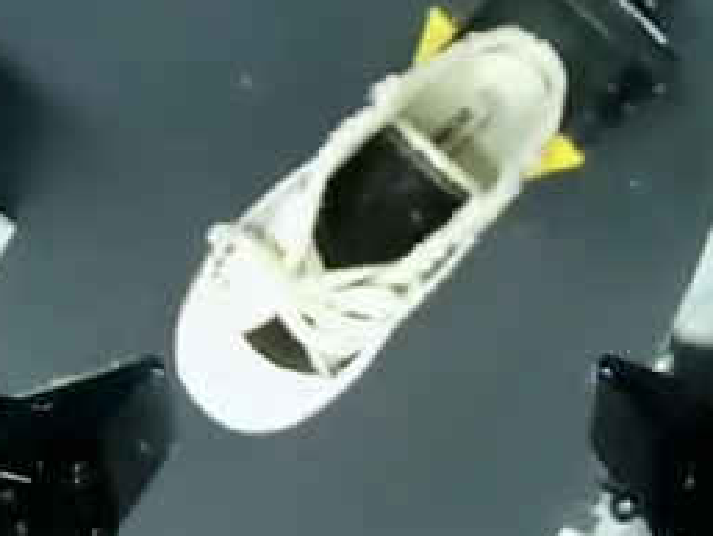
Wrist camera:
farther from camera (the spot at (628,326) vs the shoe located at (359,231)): the spot at (628,326)
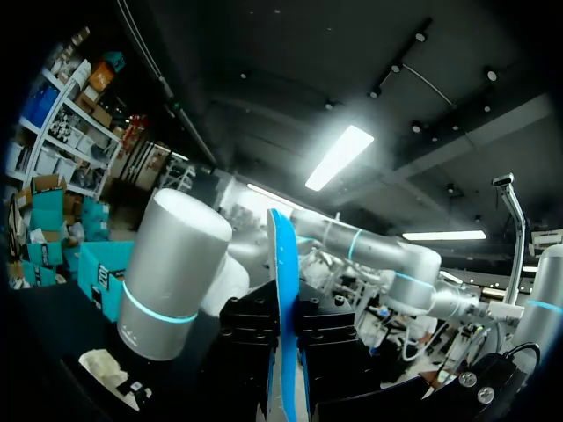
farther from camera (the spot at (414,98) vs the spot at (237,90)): the spot at (237,90)
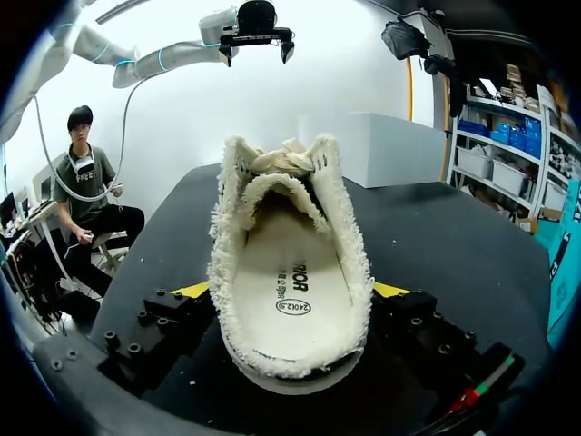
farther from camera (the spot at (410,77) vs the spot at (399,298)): the spot at (410,77)
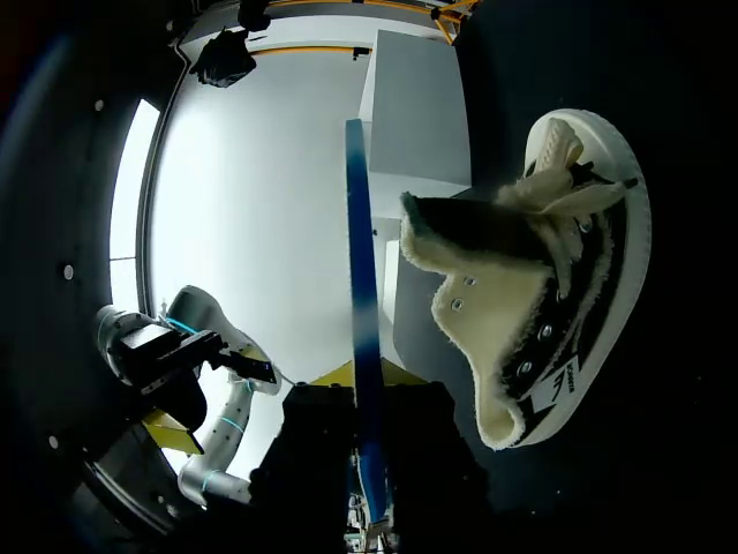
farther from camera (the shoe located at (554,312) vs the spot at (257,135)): the spot at (257,135)
